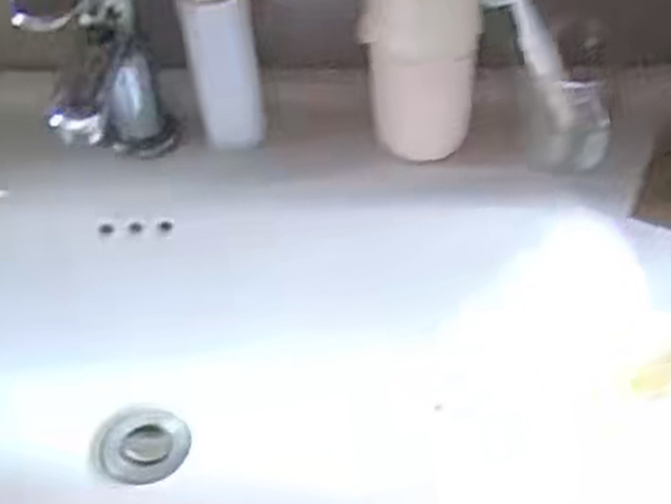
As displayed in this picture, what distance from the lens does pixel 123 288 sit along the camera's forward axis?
690mm

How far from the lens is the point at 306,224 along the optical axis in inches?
27.38

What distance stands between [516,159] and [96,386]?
329mm

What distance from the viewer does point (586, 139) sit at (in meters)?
0.624

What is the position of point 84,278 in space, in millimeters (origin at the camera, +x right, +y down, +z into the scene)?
(-169, 19, 687)

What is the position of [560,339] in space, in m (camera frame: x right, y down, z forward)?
(0.152, 0.059, 0.635)

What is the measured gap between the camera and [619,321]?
0.612m

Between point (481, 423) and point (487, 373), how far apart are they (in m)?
0.035

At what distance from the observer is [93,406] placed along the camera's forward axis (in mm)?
685

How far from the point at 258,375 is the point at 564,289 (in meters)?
0.225

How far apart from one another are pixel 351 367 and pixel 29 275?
224 mm

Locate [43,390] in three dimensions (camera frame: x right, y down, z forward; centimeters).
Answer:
(-19.5, 9.5, 68.1)

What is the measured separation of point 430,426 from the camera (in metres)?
0.672

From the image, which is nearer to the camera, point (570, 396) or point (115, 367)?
point (570, 396)

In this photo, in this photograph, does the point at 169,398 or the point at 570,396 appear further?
the point at 169,398

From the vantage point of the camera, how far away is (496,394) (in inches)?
25.75

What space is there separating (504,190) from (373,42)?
13.3 centimetres

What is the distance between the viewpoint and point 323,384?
2.264ft

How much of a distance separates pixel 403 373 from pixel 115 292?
0.206 meters

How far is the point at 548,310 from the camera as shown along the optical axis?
641 millimetres
